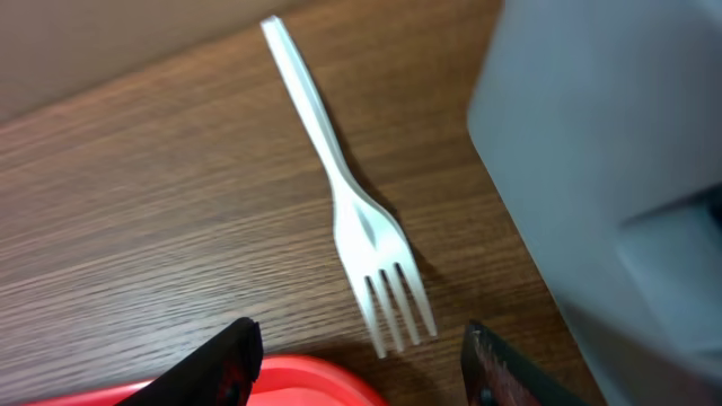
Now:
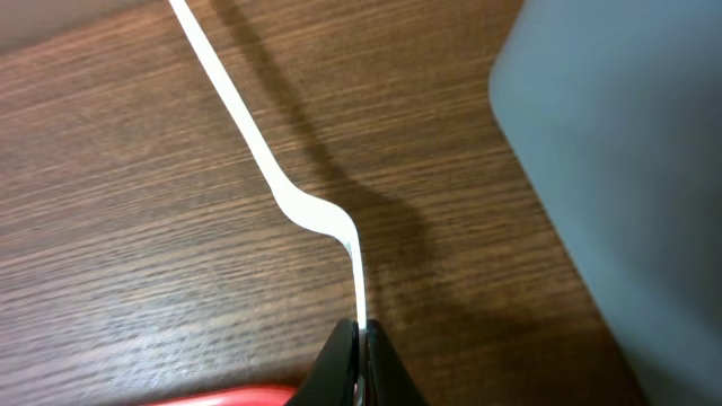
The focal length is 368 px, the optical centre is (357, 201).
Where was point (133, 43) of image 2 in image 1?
[178, 84]
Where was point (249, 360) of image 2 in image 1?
[276, 339]
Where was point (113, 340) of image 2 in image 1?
[171, 324]
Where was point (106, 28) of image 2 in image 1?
[156, 72]
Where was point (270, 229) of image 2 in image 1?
[291, 236]
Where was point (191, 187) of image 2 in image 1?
[228, 203]
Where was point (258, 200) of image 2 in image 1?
[281, 213]
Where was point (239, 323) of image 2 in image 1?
[269, 310]
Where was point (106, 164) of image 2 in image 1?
[160, 184]
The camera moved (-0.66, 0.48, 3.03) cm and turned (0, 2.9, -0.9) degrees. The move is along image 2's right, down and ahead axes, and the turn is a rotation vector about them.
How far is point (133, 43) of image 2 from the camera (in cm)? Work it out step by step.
Same point in image 1: (178, 84)
Lens distortion: small
Without the rotation = (178, 84) rotated by (0, -2.9, 0.9) degrees = (156, 78)
Disparity in y = 78 − 43 = 35 px
Pixels from centre = 78 − 201 = -123 px
Depth = (focal length × move down − pixels from centre × move ahead) ÷ disparity = (368 × 0.48 − (-123) × 3.03) ÷ 35 = (176.64 − (-372.69)) ÷ 35 = 549.33 ÷ 35 = 15.7 cm
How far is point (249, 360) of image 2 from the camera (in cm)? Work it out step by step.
Same point in image 1: (276, 339)
Lens distortion: small
Without the rotation = (276, 339) rotated by (0, -2.9, 0.9) degrees = (254, 339)
Disparity in y = 339 − 360 = -21 px
Pixels from centre = 339 − 201 = 138 px
Depth = (focal length × move down − pixels from centre × move ahead) ÷ disparity = (368 × 0.48 − 138 × 3.03) ÷ (-21) = (176.64 − 418.14) ÷ (-21) = -241.5 ÷ (-21) = 11.5 cm
